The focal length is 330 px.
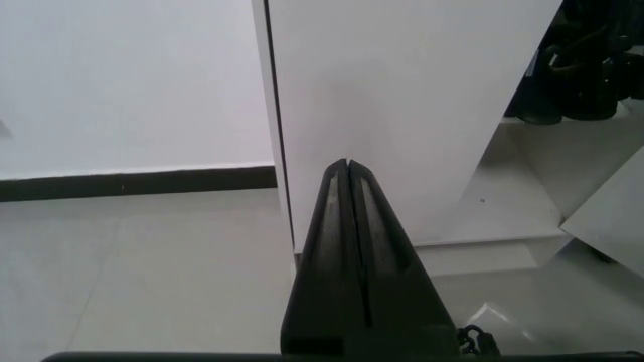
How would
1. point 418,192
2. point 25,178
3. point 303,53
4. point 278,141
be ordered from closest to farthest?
1. point 303,53
2. point 278,141
3. point 418,192
4. point 25,178

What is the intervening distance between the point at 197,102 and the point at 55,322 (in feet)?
1.388

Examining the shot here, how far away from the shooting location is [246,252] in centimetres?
59.4

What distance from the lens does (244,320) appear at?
526mm

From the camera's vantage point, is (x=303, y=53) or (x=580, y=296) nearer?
(x=303, y=53)

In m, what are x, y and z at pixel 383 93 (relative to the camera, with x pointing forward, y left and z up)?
(0.278, -0.056, 0.079)

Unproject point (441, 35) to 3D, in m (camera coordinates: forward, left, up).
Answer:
(0.245, -0.093, 0.113)

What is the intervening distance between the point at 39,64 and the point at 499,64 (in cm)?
59.7

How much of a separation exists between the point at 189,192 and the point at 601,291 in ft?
2.595

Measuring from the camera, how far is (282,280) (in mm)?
566

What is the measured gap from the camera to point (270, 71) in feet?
0.835

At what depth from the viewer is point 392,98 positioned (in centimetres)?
28.3

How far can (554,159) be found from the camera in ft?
1.685

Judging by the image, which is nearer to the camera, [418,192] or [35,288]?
[418,192]

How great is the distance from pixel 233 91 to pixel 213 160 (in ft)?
0.506

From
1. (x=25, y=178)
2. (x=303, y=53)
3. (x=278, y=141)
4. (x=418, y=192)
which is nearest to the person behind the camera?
(x=303, y=53)

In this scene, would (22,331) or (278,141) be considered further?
(22,331)

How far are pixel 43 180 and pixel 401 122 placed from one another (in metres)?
0.675

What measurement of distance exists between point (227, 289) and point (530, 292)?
20.88 inches

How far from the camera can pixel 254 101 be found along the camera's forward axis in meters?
0.534

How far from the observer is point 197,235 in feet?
2.012

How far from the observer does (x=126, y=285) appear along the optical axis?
0.559 metres

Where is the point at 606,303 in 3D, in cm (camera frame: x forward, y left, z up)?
(55.9, -50.4, -20.6)
